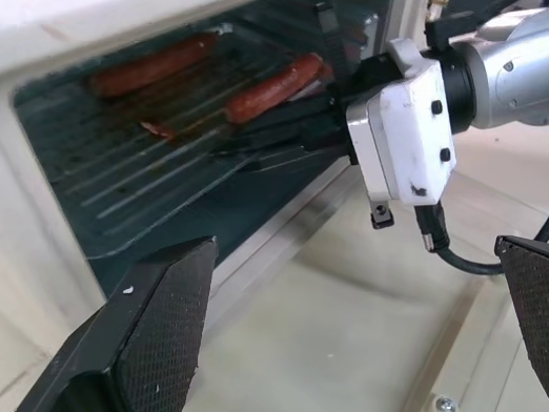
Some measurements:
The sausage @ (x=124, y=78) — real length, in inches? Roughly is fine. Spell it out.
four inches
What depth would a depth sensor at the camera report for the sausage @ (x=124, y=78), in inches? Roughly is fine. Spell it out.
eleven inches
